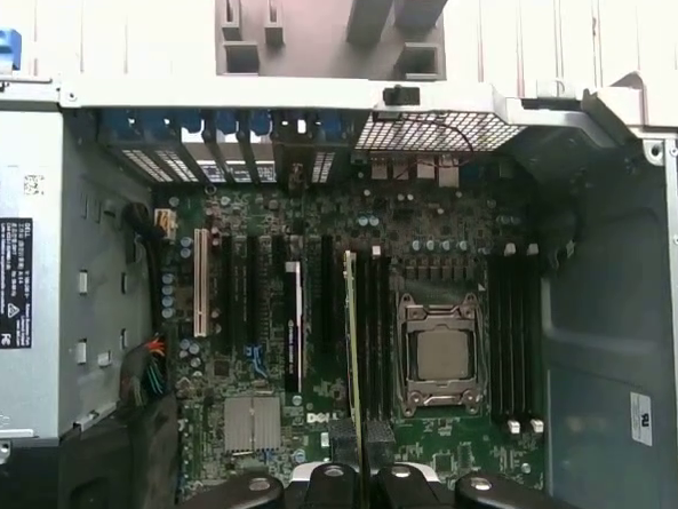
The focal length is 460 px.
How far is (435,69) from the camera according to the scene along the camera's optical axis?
381mm

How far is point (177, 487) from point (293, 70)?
36.0 cm

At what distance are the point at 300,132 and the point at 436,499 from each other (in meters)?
0.22

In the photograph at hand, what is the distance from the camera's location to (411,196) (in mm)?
380

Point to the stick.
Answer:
(351,331)

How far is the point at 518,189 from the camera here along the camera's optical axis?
0.40 metres

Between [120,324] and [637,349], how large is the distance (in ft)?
1.10

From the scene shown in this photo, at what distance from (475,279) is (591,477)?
0.559 ft

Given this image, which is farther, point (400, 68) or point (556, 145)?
point (400, 68)

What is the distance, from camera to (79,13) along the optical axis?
1.289ft

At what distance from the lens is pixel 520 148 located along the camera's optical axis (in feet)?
1.11

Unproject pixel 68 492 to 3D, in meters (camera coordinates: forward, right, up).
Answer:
(0.214, -0.133, -0.117)

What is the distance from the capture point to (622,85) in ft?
0.89

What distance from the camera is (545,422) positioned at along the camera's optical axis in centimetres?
38.3

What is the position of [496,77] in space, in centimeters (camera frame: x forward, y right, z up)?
(43.0, 14.8, 16.6)

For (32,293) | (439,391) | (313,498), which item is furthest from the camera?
(439,391)

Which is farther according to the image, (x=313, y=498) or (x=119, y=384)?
(x=119, y=384)

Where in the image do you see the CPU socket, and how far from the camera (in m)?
(437, 355), 0.376 m

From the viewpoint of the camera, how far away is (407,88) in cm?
24.2
